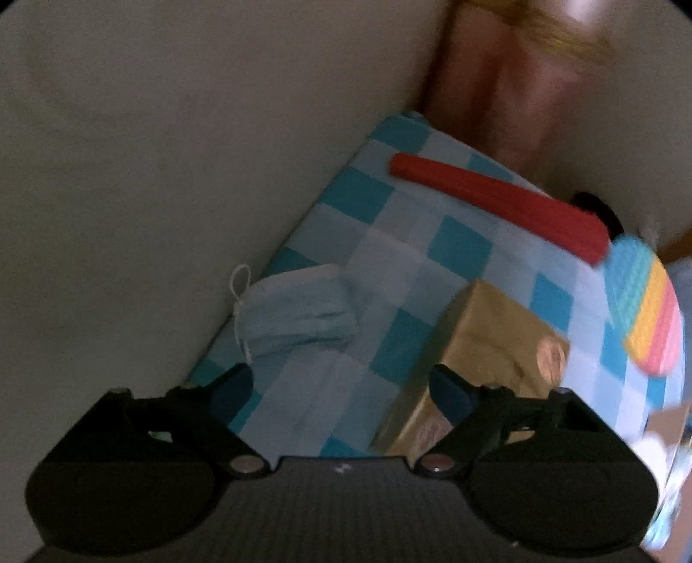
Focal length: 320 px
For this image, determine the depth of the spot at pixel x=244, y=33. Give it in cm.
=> 9.7 cm
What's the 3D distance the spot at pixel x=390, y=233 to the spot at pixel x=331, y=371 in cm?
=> 13.3 cm
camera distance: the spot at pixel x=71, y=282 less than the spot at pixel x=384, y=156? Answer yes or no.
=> Yes
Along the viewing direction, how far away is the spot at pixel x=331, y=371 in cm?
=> 23.3 cm
